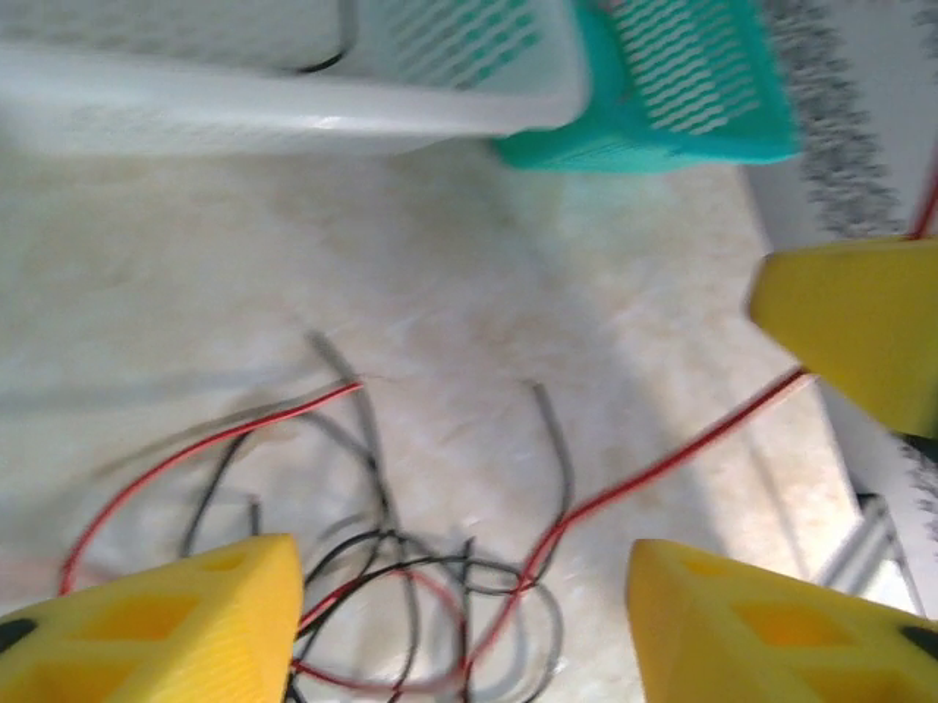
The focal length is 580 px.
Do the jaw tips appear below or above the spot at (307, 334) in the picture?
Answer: below
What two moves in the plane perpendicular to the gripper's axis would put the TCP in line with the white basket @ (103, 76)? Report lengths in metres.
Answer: left: 0.090 m; up: 0.072 m
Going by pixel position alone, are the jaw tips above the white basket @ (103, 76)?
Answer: no
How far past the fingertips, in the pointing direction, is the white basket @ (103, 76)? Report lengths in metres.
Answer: 0.088 m
